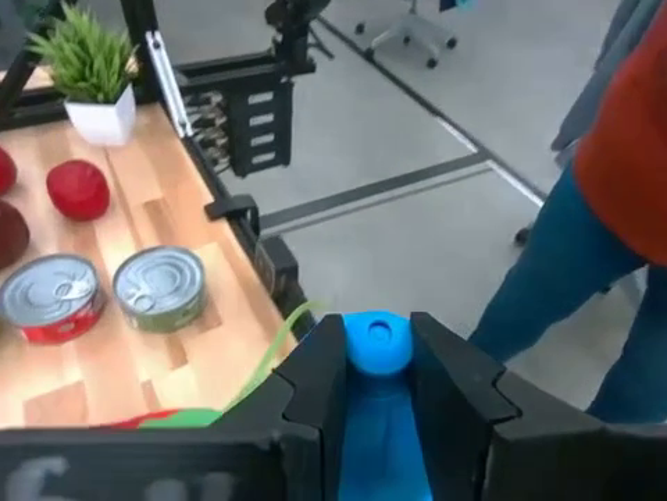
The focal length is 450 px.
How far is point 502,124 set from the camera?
8.040 ft

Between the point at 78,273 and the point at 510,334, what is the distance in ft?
2.912

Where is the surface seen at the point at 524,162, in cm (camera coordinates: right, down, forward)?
(94.1, -43.4, 220.7)

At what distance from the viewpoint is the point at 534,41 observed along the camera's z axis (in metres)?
3.276

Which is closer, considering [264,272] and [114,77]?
[264,272]

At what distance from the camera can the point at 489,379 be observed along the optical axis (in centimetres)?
7.1

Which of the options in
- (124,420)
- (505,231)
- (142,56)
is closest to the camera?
(124,420)

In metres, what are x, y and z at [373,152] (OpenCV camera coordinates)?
(0.192, -0.472, 2.179)

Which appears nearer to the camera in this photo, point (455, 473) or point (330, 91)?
point (455, 473)

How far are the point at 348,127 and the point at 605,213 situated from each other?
1.810m

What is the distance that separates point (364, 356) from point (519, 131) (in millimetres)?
2595

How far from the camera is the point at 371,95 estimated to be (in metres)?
2.560

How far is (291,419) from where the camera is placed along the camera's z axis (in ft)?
0.194

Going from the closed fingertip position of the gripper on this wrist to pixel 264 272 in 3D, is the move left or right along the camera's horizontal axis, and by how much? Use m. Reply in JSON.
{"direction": "left", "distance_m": 0.082}

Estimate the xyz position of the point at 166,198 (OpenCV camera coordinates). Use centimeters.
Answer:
(-21.2, -6.6, 57.1)

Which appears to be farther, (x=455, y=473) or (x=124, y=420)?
(x=124, y=420)

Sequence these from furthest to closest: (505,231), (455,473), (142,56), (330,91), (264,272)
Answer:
(330,91) > (505,231) > (142,56) > (264,272) > (455,473)

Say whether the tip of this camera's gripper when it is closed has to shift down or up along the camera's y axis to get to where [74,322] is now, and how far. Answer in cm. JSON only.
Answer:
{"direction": "down", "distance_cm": 4.6}

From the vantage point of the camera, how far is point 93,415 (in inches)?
14.84

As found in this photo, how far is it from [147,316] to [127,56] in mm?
361

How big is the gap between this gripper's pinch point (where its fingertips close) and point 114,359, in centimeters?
38.0

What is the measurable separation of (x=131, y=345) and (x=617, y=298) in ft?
5.571

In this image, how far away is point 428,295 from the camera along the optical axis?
158.9cm

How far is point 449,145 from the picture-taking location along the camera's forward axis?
2267mm

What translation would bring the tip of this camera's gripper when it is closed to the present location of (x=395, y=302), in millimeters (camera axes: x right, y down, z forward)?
(203, 160, 1444)

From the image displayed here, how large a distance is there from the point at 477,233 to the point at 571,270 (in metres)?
1.080

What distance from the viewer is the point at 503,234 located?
6.023 ft
